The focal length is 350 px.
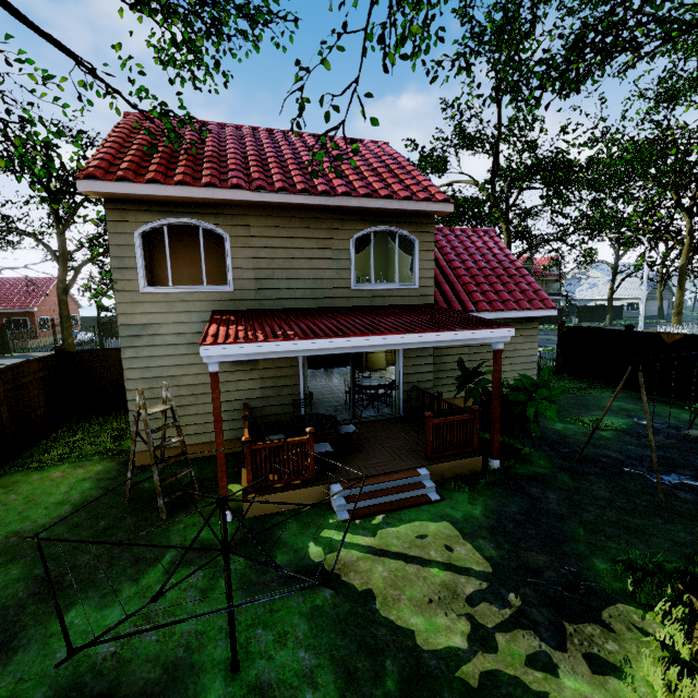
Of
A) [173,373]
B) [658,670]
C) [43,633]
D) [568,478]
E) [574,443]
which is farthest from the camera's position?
[574,443]

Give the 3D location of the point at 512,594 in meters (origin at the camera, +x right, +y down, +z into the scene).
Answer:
(2.09, 3.15, 4.48)

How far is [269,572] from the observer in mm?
4957

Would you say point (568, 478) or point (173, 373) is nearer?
point (568, 478)

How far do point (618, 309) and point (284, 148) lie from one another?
56.6 m

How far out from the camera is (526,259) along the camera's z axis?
49.6 m

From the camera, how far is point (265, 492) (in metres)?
6.33

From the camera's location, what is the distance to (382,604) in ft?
14.4

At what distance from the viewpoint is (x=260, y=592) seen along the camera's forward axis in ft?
15.1

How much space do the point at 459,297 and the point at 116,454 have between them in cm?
1092

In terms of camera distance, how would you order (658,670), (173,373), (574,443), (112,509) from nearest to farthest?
(658,670) → (112,509) → (173,373) → (574,443)

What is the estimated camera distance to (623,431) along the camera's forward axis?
9.65 m

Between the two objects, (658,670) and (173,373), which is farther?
(173,373)

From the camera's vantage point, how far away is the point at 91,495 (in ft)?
23.2

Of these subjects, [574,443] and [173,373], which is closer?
[173,373]

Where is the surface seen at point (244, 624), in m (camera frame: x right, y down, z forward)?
(-1.24, 3.28, 4.16)

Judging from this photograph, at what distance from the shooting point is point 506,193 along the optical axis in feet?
61.8

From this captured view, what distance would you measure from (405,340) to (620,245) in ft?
168

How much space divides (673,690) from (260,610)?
4341 mm

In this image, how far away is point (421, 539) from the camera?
5547 mm

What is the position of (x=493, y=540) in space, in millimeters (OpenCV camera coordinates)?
(2269, 3006, 5480)

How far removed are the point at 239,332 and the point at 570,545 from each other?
6389mm

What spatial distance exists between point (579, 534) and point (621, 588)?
1.04 meters
